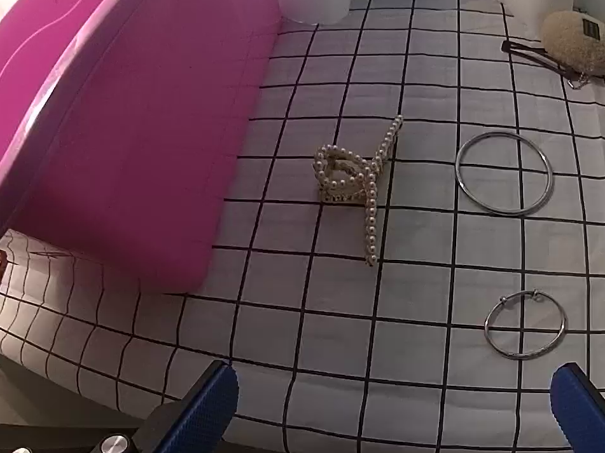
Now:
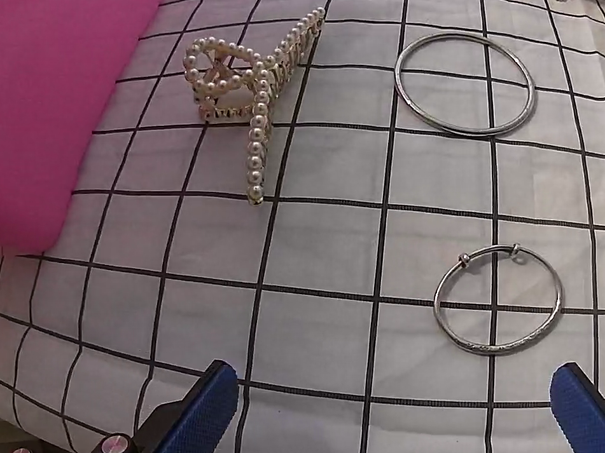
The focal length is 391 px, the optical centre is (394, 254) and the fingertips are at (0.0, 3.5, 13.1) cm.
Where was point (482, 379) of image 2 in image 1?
[514, 374]
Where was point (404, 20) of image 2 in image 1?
[459, 120]
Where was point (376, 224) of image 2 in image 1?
[448, 278]
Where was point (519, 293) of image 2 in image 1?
[538, 321]
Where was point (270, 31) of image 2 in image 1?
[360, 127]
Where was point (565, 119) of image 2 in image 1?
[573, 196]
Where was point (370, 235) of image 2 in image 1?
[444, 285]
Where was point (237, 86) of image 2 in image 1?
[354, 185]
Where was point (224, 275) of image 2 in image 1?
[350, 311]
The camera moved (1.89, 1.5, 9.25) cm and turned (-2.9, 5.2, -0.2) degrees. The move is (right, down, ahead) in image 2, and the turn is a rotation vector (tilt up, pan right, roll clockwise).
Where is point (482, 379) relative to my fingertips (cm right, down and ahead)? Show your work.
In image 1: (514, 374)
Lens distortion: too large to triangulate
Depth ≈ 14.2 cm
Right of the camera ≈ 3.4 cm
Down from the camera ≈ 4.8 cm
From the fingertips = (right, down, depth) - fingertips = (3.4, 4.8, 14.2) - (0.0, 3.5, 13.1) = (3.4, 1.3, 1.1) cm
If I closed now, would that point be between the fingertips? maybe
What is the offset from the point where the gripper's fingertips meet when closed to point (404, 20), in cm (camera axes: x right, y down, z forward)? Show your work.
In image 1: (459, 120)
Lens distortion: too large to triangulate
Depth ≈ 19.5 cm
Right of the camera ≈ 0.5 cm
Down from the camera ≈ -13.4 cm
From the fingertips = (right, down, depth) - fingertips = (0.5, -13.4, 19.5) - (0.0, 3.5, 13.1) = (0.5, -16.9, 6.4) cm
If I closed now, would that point be between the fingertips? no
